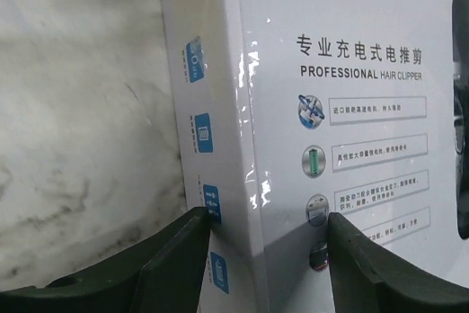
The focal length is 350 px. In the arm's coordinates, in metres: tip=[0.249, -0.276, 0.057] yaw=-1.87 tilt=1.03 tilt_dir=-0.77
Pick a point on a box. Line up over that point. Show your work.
Box: pixel (338, 82)
Going straight down, the gripper lands at: (264, 221)
Gap right in the picture ≈ 0.026 m
Gap up in the picture ≈ 0.058 m
Picture right, in the arm's axes = (cos(yaw), sin(yaw)) = (cos(-1.87), sin(-1.87)) = (-0.295, -0.956)
Picture up, in the arm's axes = (-sin(yaw), cos(yaw)) = (0.956, -0.295)
Move = gap right × picture right + gap up × picture up = 0.026 × (-0.295, -0.956) + 0.058 × (0.956, -0.295) = (0.048, -0.042) m
Target = tip + move = (0.249, -0.276) + (0.048, -0.042) = (0.297, -0.318) m
Length of the move = √(0.048² + (-0.042)²) = 0.064 m
Lined up to begin with (within 0.02 m)? 0.064 ≥ 0.02, so no
